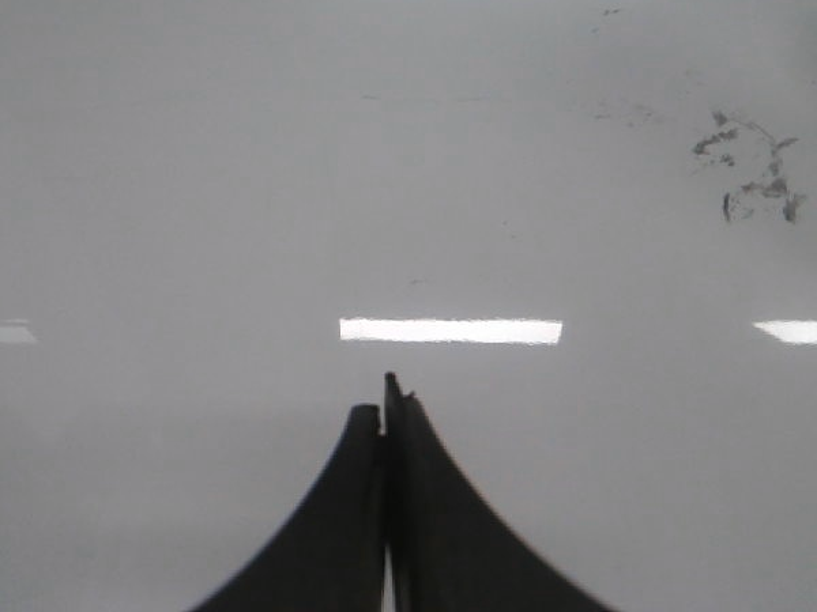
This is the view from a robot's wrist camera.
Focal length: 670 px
measured depth of the board at (150, 163): 35.5 cm
required lateral move for the board at (150, 163): Left
